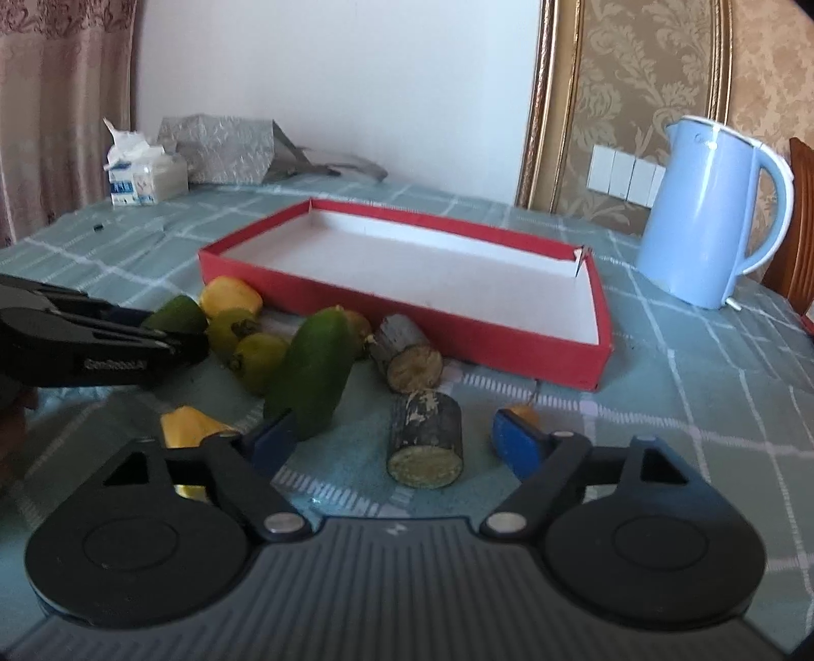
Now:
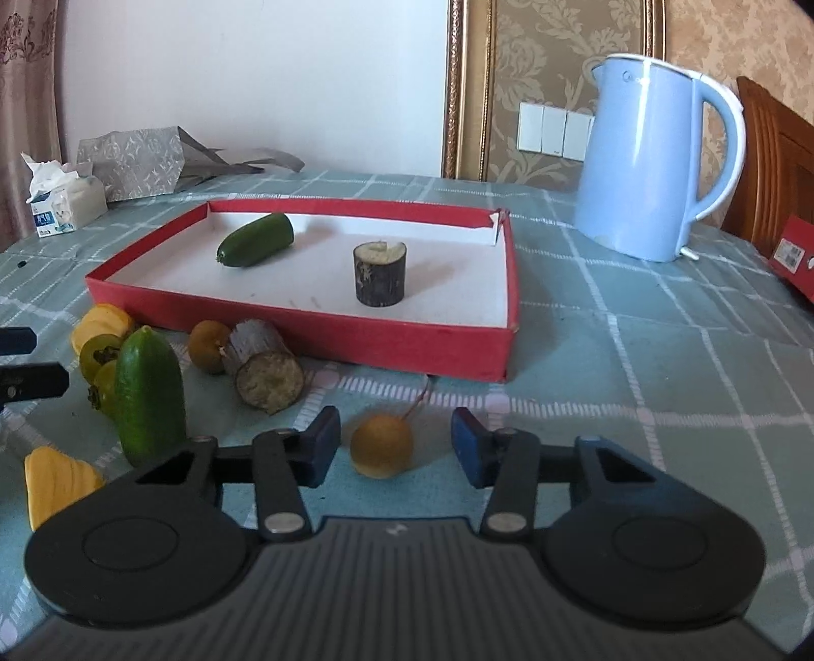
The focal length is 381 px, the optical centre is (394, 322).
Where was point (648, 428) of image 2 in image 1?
[696, 441]
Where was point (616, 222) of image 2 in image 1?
[675, 269]
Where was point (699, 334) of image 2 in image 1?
[737, 374]
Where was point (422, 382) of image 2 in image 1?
[531, 384]
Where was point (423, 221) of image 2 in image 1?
[516, 247]
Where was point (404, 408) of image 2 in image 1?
[519, 404]
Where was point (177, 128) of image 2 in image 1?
[272, 122]
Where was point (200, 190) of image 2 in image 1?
[288, 185]
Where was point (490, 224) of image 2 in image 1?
[573, 258]
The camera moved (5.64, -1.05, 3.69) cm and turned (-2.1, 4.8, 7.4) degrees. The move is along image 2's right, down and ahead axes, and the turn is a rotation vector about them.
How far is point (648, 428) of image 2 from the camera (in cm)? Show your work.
Same point in image 1: (696, 441)
Lens distortion: too large to triangulate
Estimated depth ≈ 16.5 cm
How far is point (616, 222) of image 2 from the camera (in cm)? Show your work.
Same point in image 1: (675, 269)
Lens distortion: too large to triangulate
Estimated depth ≈ 36.3 cm
